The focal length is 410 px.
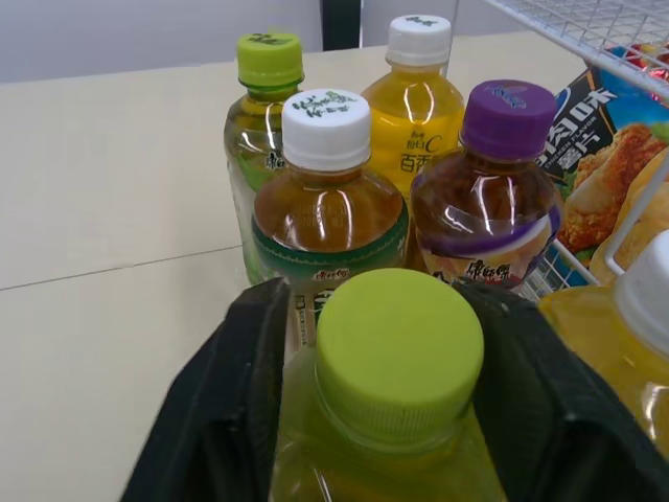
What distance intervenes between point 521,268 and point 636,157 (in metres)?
0.121

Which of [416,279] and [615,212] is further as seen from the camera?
[615,212]

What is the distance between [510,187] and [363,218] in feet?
0.179

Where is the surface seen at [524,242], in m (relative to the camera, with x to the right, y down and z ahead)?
(0.069, -0.003, 0.150)

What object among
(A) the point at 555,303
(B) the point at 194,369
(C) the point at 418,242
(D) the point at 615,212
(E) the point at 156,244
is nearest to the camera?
(B) the point at 194,369

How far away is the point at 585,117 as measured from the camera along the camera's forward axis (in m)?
0.247

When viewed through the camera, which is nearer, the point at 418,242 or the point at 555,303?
the point at 555,303

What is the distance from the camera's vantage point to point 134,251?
303 millimetres

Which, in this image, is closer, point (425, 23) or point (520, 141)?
point (520, 141)

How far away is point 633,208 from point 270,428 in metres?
0.171

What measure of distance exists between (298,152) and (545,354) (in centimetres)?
9.1

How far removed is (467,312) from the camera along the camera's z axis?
80mm

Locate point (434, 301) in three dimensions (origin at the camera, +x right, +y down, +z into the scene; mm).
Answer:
(19, 10, 80)

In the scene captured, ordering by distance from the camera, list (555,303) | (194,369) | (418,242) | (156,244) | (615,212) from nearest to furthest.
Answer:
(194,369), (555,303), (418,242), (615,212), (156,244)

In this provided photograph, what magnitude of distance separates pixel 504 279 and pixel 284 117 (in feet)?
0.338

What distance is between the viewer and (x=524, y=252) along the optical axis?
0.501 feet

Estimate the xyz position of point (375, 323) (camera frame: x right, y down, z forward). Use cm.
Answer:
(0.7, 1.3, 7.6)

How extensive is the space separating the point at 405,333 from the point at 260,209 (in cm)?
9.3

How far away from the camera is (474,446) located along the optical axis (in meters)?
0.084

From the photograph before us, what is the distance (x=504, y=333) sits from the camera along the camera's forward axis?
78mm

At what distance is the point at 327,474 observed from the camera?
8.1 cm

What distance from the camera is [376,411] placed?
69mm

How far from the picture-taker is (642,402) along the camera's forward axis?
8.6 centimetres
